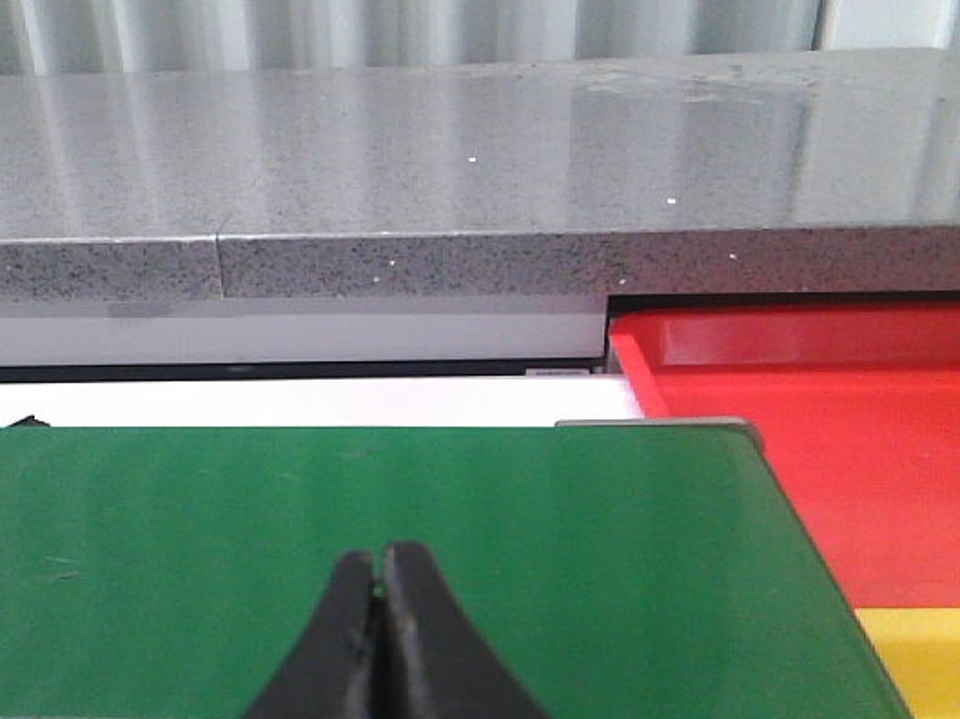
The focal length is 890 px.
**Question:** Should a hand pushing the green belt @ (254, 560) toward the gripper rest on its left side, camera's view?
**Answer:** Yes

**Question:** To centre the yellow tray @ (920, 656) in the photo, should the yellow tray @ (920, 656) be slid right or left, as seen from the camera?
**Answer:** Left

